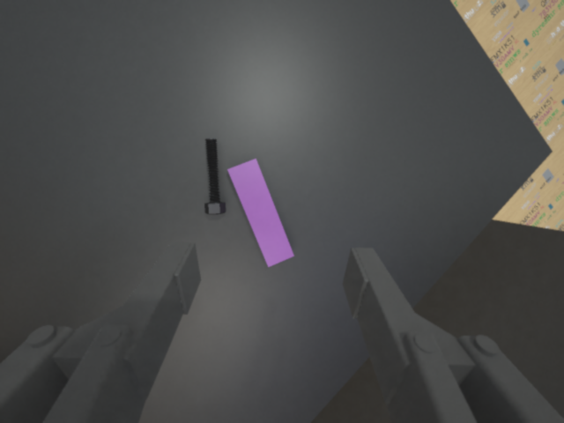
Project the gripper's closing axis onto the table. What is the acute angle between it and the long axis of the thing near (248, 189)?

Approx. 67 degrees.

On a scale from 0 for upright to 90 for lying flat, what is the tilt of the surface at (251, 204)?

Approx. 90 degrees.

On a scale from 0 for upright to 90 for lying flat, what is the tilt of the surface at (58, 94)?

Approx. 90 degrees.

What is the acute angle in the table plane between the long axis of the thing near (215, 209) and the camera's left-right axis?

Approx. 89 degrees.

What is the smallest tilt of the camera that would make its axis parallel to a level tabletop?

Approx. 78 degrees.

